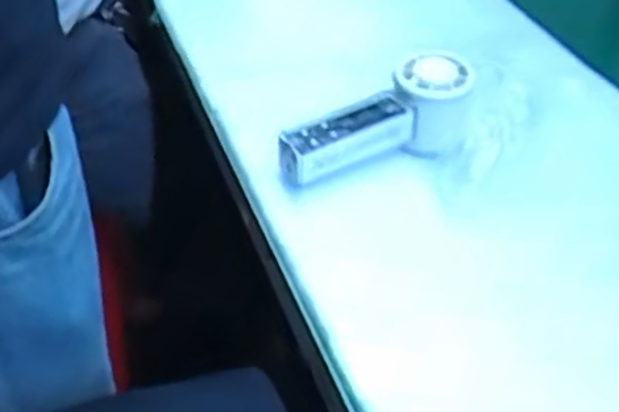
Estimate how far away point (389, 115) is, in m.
0.528
